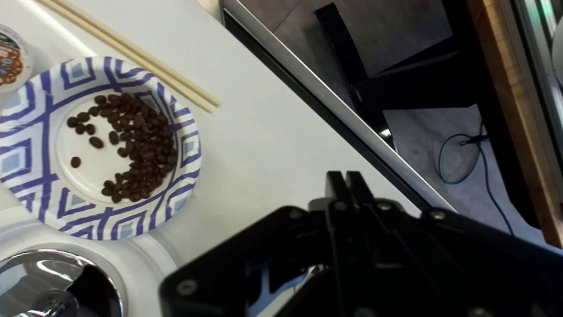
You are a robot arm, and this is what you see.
1. need distance pixel 14,16 to pixel 107,52
Measure in cm.
8 cm
2. Say which is nearer to the lens: pixel 14,16 or pixel 437,181.
pixel 14,16
3. distance from camera to pixel 206,264 (cm)?
9 cm
